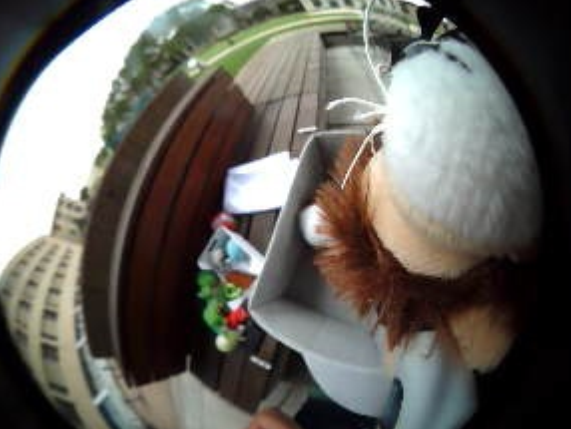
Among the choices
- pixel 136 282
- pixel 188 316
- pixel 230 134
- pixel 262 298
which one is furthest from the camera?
pixel 230 134

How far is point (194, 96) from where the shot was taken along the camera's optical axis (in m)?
0.783

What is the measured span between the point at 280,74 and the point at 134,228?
2.107 m

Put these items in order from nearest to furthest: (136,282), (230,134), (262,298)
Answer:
(262,298), (136,282), (230,134)

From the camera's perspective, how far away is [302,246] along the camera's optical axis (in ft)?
1.126

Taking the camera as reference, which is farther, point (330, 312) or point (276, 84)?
point (276, 84)

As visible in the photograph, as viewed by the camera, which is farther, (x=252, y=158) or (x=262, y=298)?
(x=252, y=158)

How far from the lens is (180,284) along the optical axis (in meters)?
0.742

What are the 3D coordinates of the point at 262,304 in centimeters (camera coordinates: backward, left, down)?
(-27.4, 3.7, 17.5)

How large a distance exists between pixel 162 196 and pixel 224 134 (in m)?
0.672

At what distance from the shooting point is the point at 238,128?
1154 mm

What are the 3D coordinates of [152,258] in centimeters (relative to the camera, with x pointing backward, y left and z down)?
(-61.1, 69.4, 25.0)

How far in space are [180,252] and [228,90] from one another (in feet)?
4.474

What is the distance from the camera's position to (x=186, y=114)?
75.3cm

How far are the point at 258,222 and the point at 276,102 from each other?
3.699ft

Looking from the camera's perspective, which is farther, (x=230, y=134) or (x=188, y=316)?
(x=230, y=134)

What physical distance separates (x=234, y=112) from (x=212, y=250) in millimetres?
1128

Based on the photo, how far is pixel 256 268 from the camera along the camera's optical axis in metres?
0.772

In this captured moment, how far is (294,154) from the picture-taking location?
3.107ft

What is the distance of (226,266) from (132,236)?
0.537 m

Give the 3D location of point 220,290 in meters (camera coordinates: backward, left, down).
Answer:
(-0.731, 0.331, 0.418)

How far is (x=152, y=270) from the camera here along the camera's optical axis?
604 millimetres

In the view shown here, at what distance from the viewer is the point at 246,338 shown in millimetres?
631
